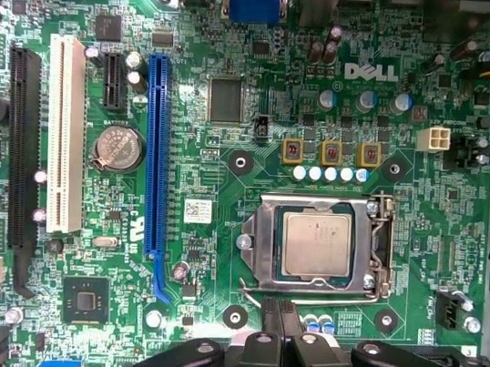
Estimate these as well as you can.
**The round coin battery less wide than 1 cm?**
No

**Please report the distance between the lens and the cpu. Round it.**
17 cm

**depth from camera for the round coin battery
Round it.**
17 cm

